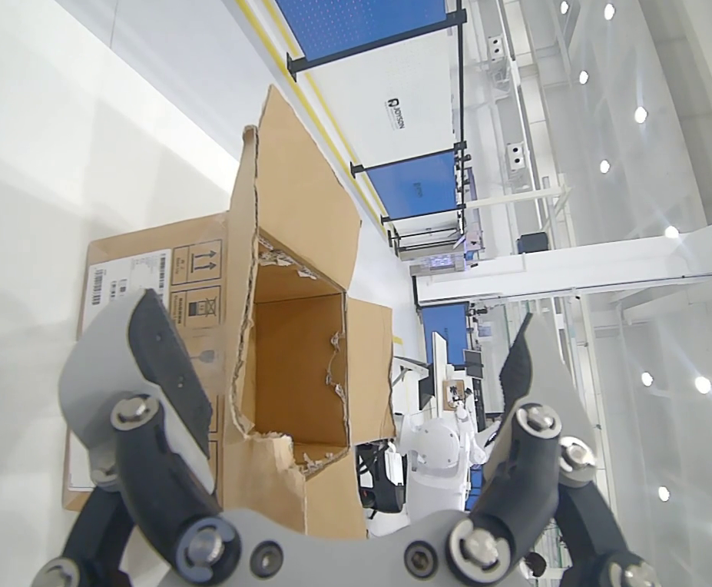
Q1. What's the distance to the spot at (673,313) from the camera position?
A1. 5.27 metres

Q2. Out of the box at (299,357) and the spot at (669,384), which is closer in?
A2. The box at (299,357)

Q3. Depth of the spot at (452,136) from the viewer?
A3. 3.24 metres

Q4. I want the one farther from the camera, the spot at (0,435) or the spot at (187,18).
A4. The spot at (187,18)

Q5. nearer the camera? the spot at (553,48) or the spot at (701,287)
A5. The spot at (701,287)

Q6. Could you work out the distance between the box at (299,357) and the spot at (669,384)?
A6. 6.83 metres

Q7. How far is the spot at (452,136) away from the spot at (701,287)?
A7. 4.35 metres

